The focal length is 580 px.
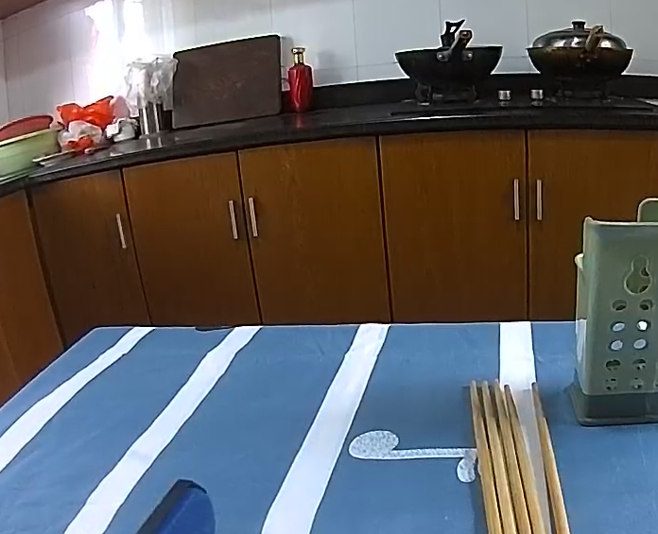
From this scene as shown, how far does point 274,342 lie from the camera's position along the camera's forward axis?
55.2 cm

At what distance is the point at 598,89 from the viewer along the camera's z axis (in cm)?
158.1

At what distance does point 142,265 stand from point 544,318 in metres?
1.209

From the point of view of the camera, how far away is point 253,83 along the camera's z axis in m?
2.028

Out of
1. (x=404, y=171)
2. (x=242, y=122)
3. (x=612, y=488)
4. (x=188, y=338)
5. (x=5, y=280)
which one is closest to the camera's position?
(x=612, y=488)

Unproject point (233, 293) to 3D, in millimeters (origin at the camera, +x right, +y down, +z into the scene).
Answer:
(-283, 74, 1708)

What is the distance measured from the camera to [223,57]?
2.031 meters

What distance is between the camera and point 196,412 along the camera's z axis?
447 millimetres

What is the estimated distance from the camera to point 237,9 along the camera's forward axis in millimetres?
2025

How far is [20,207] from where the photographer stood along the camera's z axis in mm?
1720

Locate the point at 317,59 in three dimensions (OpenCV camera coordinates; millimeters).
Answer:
(-67, -751, 2021)

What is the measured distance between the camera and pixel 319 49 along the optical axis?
6.593 ft

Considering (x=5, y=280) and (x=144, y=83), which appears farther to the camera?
(x=144, y=83)

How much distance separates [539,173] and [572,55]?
407 mm

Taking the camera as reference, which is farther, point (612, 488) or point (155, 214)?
point (155, 214)

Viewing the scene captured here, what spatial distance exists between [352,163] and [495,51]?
1.816ft

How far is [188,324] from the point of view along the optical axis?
1773 millimetres

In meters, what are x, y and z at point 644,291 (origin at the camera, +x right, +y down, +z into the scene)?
(0.193, 0.013, 0.320)

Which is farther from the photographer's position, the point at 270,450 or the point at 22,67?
the point at 22,67

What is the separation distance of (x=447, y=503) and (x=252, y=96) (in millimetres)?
1917

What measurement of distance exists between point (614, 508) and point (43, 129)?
2.352 meters

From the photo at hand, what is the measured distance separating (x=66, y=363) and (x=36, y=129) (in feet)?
6.155

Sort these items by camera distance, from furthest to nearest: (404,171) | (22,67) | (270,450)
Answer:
(22,67) > (404,171) > (270,450)
